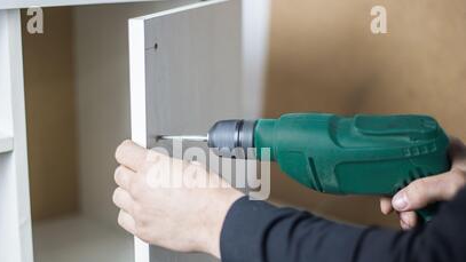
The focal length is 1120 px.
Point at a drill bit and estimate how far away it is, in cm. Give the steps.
Pixel: (184, 137)
Endpoints: (157, 137), (207, 137)
Span in pixels = 207 - 157 = 50 px
Physical span: about 5.8 cm
Depth = focal length * physical span / span in pixels = 1120 * 5.8 / 50 = 129.9 cm
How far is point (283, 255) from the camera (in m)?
1.053
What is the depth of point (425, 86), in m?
1.657
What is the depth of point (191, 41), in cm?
132.1
